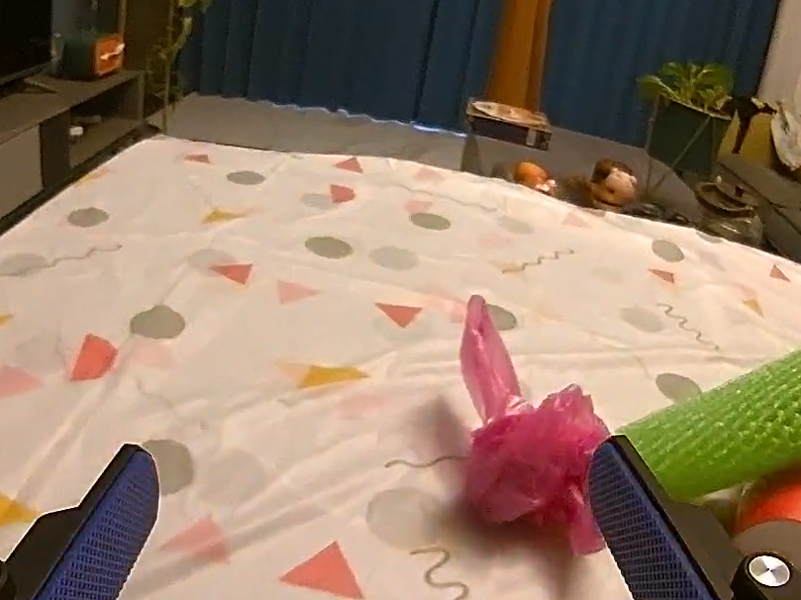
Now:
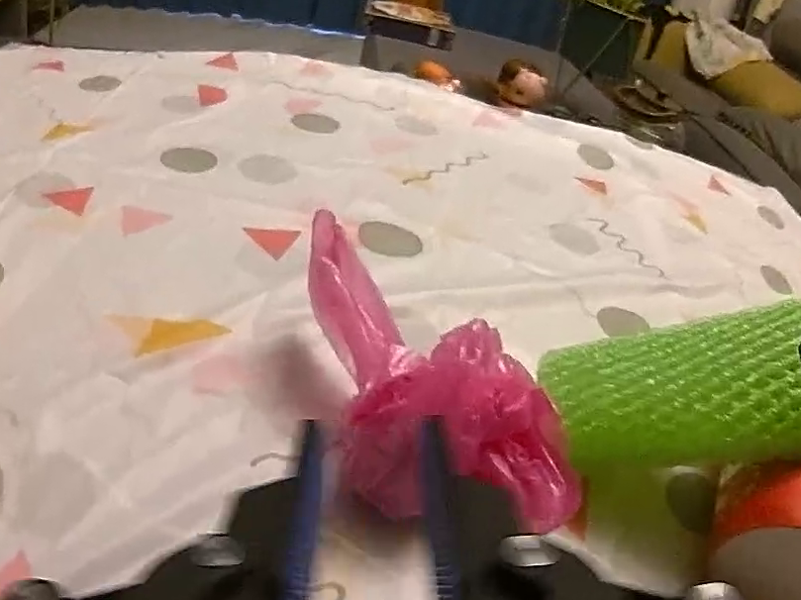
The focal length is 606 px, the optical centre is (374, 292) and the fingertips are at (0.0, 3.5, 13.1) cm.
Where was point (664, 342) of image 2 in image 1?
[709, 396]
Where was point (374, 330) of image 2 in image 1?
[502, 384]
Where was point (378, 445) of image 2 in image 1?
[489, 461]
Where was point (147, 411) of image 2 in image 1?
[306, 426]
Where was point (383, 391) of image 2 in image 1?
[499, 425]
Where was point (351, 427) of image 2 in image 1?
[472, 448]
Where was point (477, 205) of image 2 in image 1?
[564, 291]
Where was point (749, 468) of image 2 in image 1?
[759, 480]
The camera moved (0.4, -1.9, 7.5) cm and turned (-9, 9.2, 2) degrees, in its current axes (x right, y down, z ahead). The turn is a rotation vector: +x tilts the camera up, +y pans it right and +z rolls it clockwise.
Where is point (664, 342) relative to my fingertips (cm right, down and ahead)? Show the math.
Match in image 1: (709, 396)
Lens distortion: too large to triangulate
Depth by eye ≈ 19.3 cm
Right of the camera ≈ 10.1 cm
Down from the camera ≈ 1.7 cm
From the fingertips = (right, down, depth) - fingertips = (10.1, 1.7, 19.3) - (0.0, 3.5, 13.1) = (10.1, -1.8, 6.2) cm
Between the fingers? no
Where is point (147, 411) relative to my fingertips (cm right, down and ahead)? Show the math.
Match in image 1: (306, 426)
Lens distortion: significant, but it mostly cancels in the depth
With the camera's turn undone = (306, 426) rotated by (9, -9.2, -2) degrees = (210, 335)
Parallax in y = 335 - 411 = -76 px
Pixels from centre = 335 - 292 = 43 px
Depth = (focal length * move down - pixels from centre * move ahead) / parallax = (606 * (-1.9) - 43 * 7.5) / (-76) = (-1151.4 - 322.5) / (-76) = -1473.9 / (-76) = 19.4 cm
Right of the camera ≈ -7.8 cm
Down from the camera ≈ 4.1 cm
From the fingertips = (right, down, depth) - fingertips = (-7.8, 4.1, 19.4) - (0.0, 3.5, 13.1) = (-7.8, 0.6, 6.3) cm
Between the fingers? no
